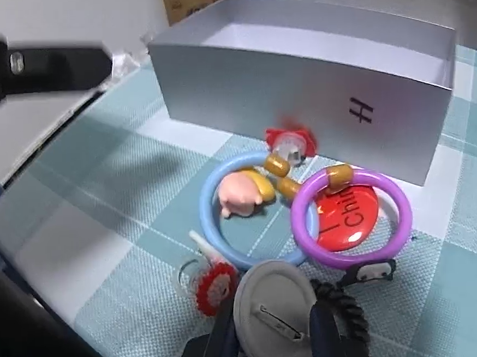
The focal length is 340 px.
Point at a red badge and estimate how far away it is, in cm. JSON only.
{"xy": [350, 227], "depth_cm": 15.2}
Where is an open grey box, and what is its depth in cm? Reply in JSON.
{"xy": [296, 85], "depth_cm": 16.2}
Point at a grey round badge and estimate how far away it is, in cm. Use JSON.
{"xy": [274, 308], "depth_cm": 11.8}
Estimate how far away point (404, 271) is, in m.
0.15
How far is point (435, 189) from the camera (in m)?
0.17
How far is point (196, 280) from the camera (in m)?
0.15
